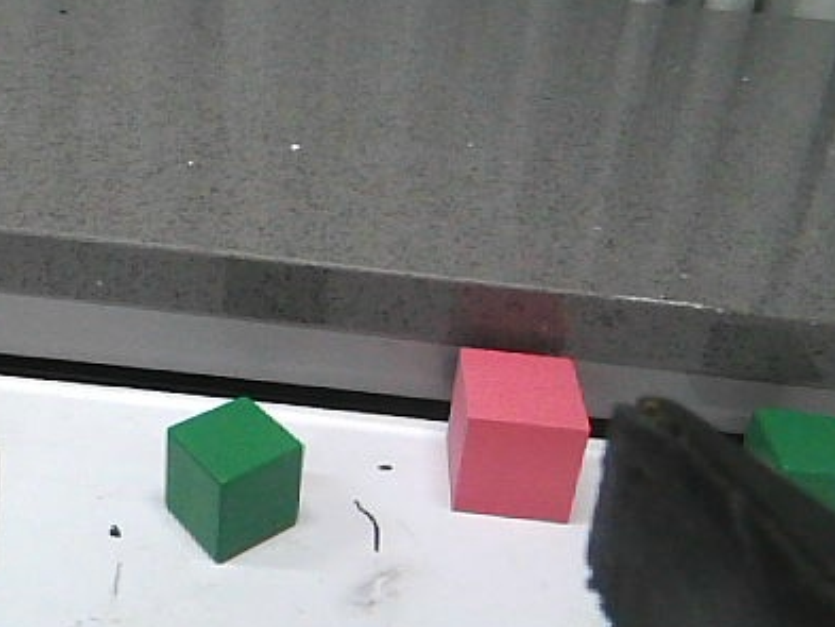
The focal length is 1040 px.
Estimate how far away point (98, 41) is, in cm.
84.8
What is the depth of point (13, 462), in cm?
54.0
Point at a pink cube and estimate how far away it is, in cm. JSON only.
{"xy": [517, 413], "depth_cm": 51.1}
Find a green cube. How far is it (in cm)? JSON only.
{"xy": [234, 464], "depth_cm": 47.9}
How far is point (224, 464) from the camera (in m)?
0.479
